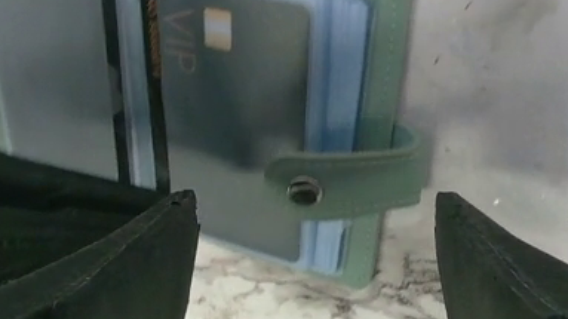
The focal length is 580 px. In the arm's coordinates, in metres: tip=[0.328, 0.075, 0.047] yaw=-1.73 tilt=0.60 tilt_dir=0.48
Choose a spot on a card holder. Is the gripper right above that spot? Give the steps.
Card holder: pixel (70, 6)
Going straight down, the gripper lands at: (322, 197)
Offset right in the picture ~ -0.098 m
Offset up in the picture ~ 0.041 m
Picture right, in the arm's axes = (cos(yaw), sin(yaw)) = (cos(-1.73), sin(-1.73)) = (-0.159, -0.987)
Picture up, in the arm's axes = (-sin(yaw), cos(yaw)) = (0.987, -0.159)
Move = offset right * picture right + offset up * picture up = -0.098 * (-0.159, -0.987) + 0.041 * (0.987, -0.159) = (0.056, 0.090) m
New position = tip + move = (0.328, 0.075) + (0.056, 0.090) = (0.384, 0.165) m
Distance to move = sqrt(0.056**2 + 0.090**2) = 0.106 m
Lined up (within 0.02 m)? 0.106 >= 0.02, so no
